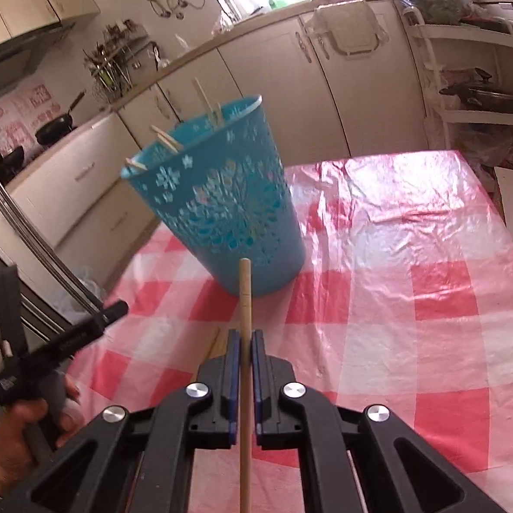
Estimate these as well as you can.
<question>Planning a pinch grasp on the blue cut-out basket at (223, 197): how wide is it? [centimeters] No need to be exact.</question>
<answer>about 10 centimeters</answer>
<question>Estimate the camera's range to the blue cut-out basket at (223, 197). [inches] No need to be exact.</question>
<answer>about 7 inches</answer>
